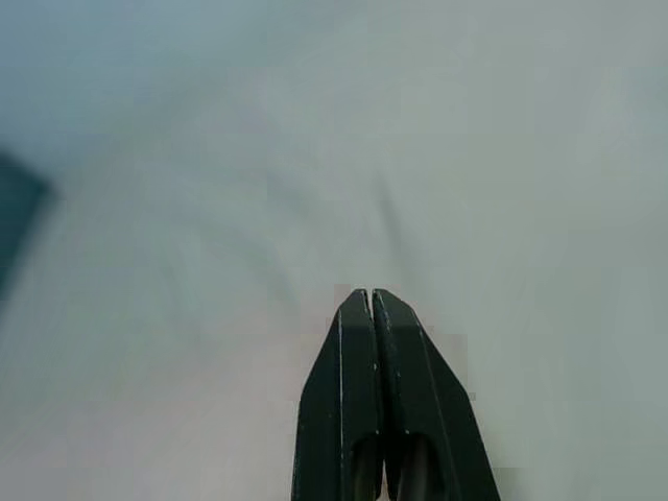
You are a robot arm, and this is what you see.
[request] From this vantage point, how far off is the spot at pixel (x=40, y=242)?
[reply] About 911 millimeters
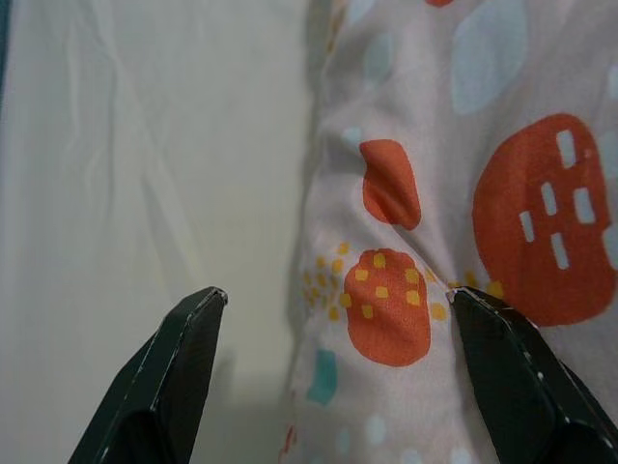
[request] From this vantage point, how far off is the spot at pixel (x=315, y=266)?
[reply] About 127 millimeters
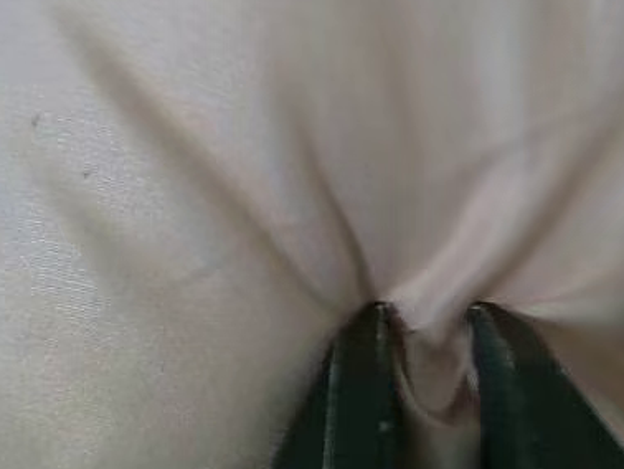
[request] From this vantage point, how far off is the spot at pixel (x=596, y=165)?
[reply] About 97 millimeters
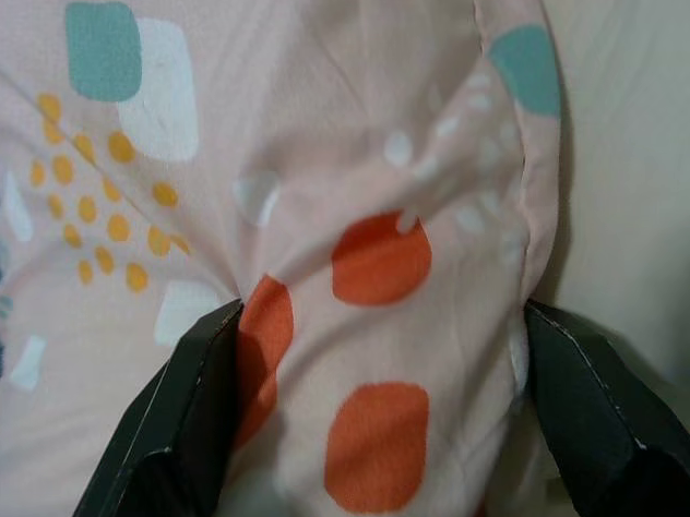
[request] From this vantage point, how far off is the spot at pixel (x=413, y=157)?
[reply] About 99 millimeters
